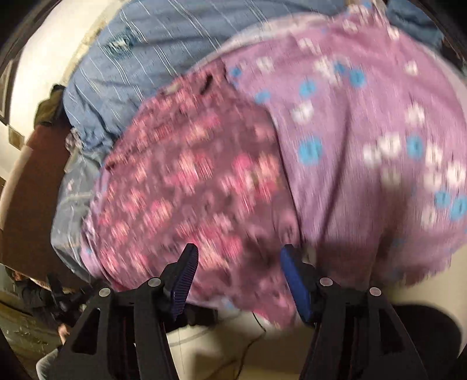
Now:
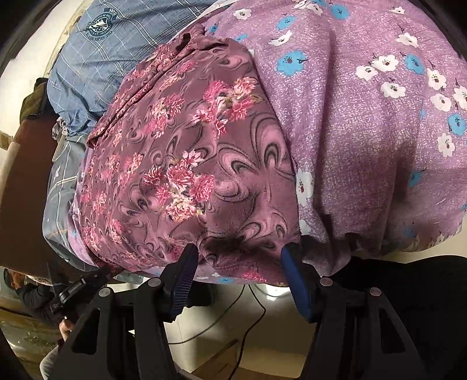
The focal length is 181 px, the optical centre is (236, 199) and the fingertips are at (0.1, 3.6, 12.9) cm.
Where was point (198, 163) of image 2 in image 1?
[227, 226]
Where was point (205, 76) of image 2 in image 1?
[232, 142]
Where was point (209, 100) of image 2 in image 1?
[238, 173]
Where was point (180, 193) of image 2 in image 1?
[210, 247]
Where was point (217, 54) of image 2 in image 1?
[244, 117]
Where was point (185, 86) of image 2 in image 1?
[214, 149]
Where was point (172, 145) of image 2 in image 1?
[204, 207]
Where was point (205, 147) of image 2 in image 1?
[233, 213]
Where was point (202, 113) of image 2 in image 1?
[232, 185]
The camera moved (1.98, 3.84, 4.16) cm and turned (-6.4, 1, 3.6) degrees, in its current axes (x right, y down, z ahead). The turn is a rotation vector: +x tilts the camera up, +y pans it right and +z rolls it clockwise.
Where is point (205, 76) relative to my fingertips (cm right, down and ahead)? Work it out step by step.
Match in image 1: (232, 142)
Lens distortion: too large to triangulate
Depth ≈ 14.7 cm
Right of the camera ≈ -3.1 cm
Down from the camera ≈ -12.2 cm
From the fingertips = (right, down, depth) − fingertips = (-3.1, -12.2, 14.7) − (0.1, 3.6, 12.9) = (-3.2, -15.8, 1.8) cm
Between the fingers? no
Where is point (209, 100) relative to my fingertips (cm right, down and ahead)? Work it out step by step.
Match in image 1: (238, 173)
Lens distortion: too large to triangulate
Depth ≈ 13.9 cm
Right of the camera ≈ -2.3 cm
Down from the camera ≈ -8.6 cm
From the fingertips = (right, down, depth) − fingertips = (-2.3, -8.6, 13.9) − (0.1, 3.6, 12.9) = (-2.4, -12.2, 1.0) cm
Between the fingers? no
